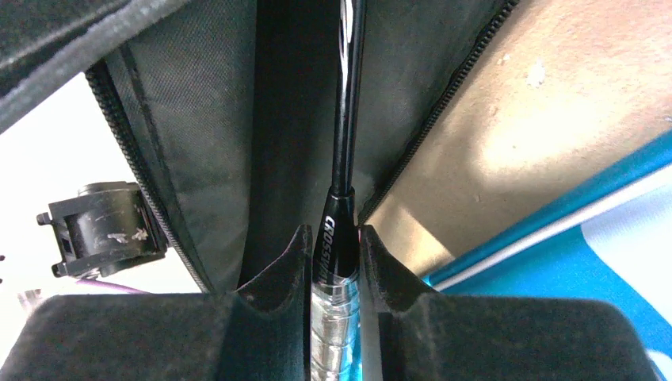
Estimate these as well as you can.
please estimate depth for the point at [250, 353]
I need it in cm.

4.3 cm

The point at [649, 157] to the point at [384, 112], how far in cm?

7.8 cm

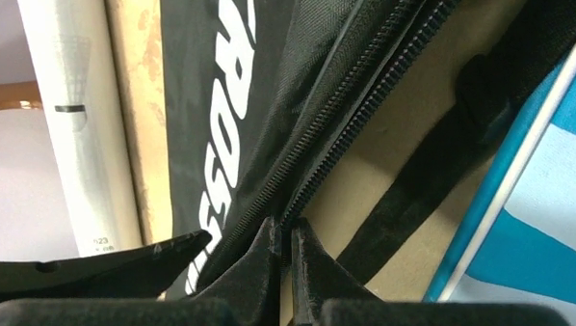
please estimate depth for the point at [409, 284]
I need it in cm.

16.8 cm

The point at [573, 228] to the point at [213, 31], how far in cm?

19.4 cm

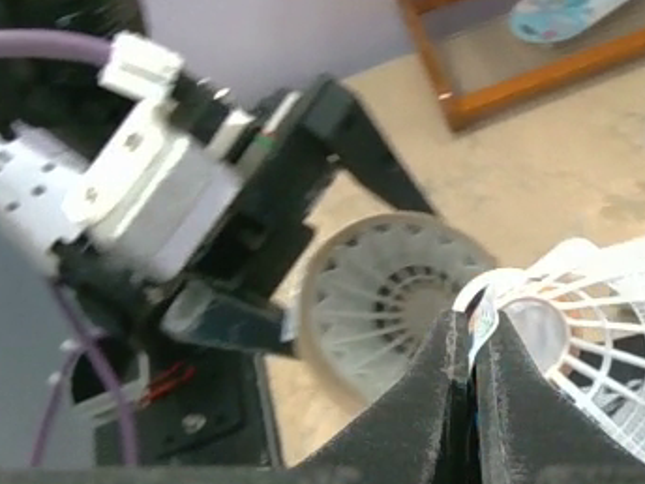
please estimate depth for the point at [347, 77]
I need it in cm.

82.9 cm

The point at [89, 400] to the point at [557, 40], how far in cm?

49.8 cm

